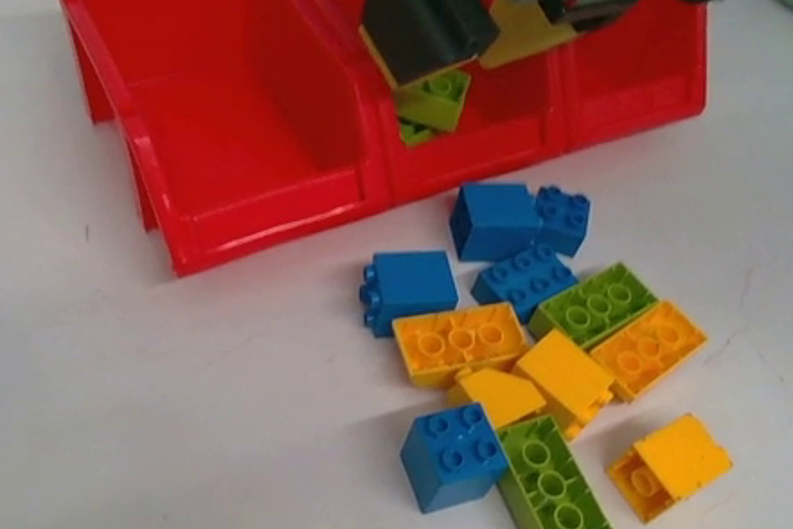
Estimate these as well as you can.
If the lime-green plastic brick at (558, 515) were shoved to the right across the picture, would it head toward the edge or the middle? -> the edge
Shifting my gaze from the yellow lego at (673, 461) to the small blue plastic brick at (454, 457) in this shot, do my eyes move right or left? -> left
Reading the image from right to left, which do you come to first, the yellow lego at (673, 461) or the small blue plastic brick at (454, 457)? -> the yellow lego
